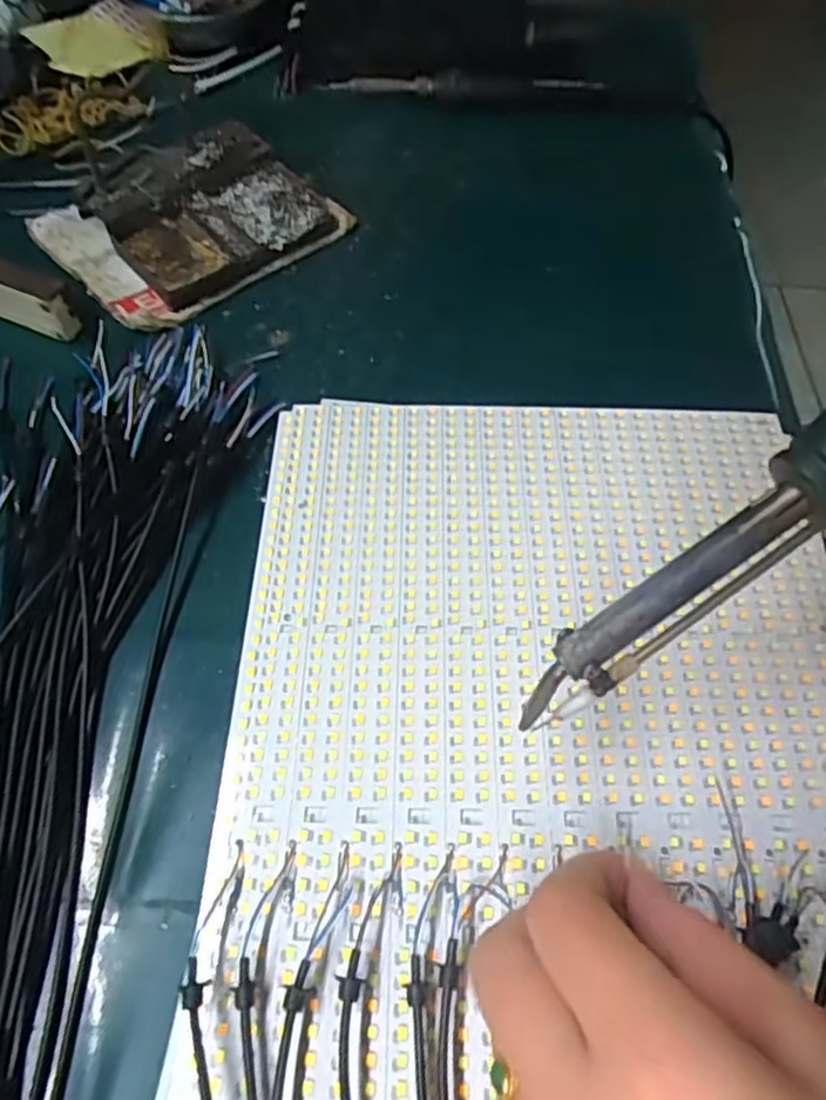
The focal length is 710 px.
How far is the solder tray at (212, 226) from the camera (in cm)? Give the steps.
Edges: (27, 230), (356, 220)
True size ≈ 18.8 cm
Size in the image = √((356 - 27)² + (230 - 220)²) = 329 px
Depth = focal length · true size / size in the image = 710 · 18.8 / 329 = 40.6 cm
